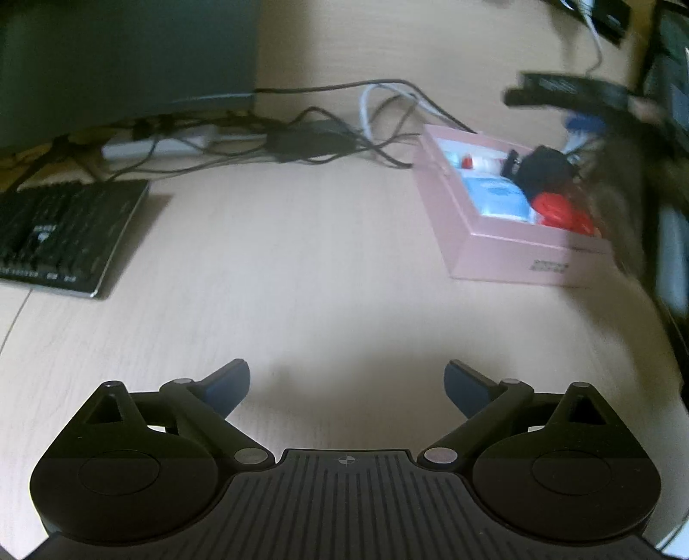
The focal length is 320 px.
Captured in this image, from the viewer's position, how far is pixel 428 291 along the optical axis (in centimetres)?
24.9

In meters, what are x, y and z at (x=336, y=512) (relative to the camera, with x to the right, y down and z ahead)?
(-0.002, 0.040, 0.045)

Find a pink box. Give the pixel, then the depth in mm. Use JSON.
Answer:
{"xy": [495, 241], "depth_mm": 228}

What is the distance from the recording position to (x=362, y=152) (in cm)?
40.2

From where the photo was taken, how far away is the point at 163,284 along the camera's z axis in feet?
0.730

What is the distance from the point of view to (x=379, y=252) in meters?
0.273

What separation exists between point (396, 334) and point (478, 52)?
1.257 ft

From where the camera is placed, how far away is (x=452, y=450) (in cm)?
6.2

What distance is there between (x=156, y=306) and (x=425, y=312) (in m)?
0.200

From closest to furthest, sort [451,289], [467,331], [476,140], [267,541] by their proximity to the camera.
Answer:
1. [267,541]
2. [467,331]
3. [451,289]
4. [476,140]

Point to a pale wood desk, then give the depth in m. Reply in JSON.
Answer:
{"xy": [301, 258], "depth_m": 0.257}

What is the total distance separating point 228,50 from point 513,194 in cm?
28.8

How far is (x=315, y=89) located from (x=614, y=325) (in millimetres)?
426

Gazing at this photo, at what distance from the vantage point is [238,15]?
0.197 meters

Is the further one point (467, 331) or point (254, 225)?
point (254, 225)

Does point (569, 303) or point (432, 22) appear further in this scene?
point (432, 22)

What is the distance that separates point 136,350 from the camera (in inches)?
7.20

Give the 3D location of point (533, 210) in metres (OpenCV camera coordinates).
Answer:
(0.169, -0.066, 0.255)

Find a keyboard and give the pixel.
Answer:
(64, 232)

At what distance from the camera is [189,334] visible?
198 millimetres
